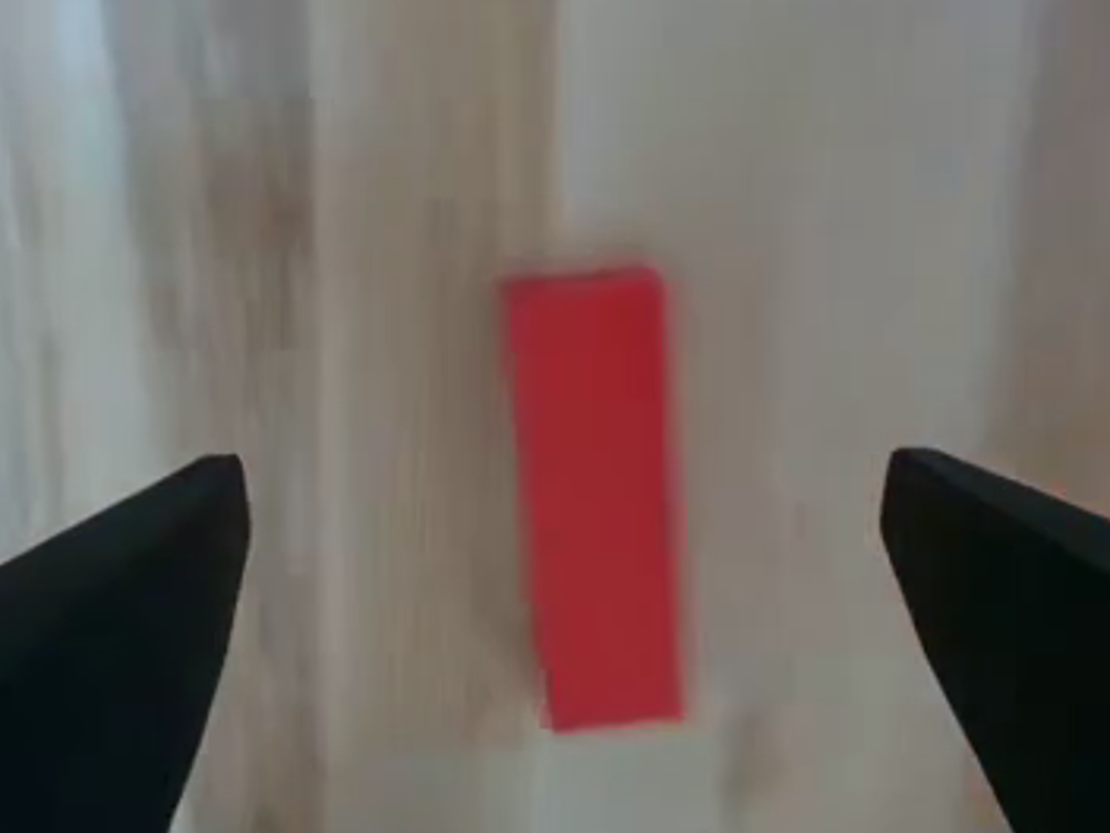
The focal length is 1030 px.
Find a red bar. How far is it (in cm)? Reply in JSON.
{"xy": [591, 496], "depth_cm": 18.9}
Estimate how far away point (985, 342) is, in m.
0.20
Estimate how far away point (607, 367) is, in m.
0.18
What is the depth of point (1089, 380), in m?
0.20
